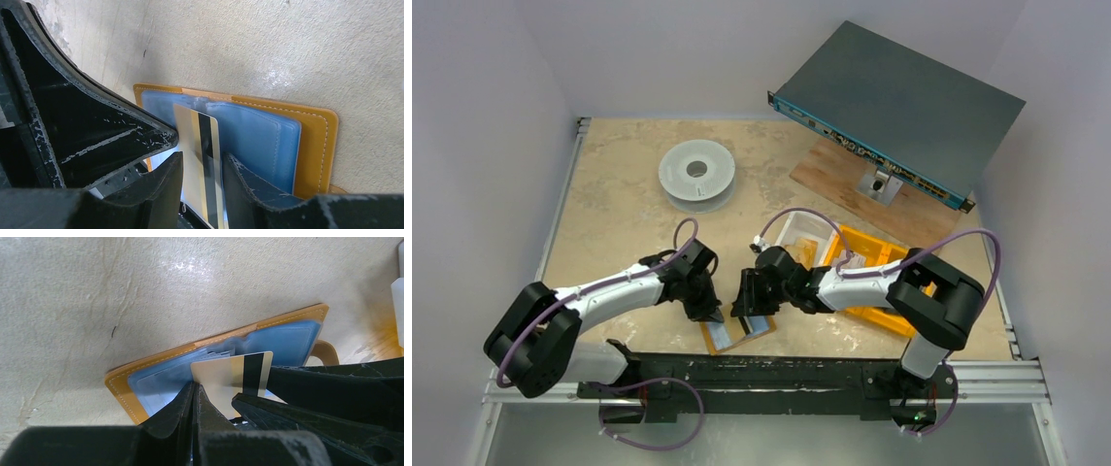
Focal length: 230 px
**Question:** Find which of point (292, 103) and the cream card @ (195, 136) lies farther from the camera.
**Answer:** The cream card @ (195, 136) lies farther out.

**Question:** Is the camera more than 0.2 metres away from point (164, 128)? True or false?
**Answer:** false

**Question:** What depth would a depth sensor at the camera report for the holder @ (318, 147)?
**Answer:** That's 0.11 metres.

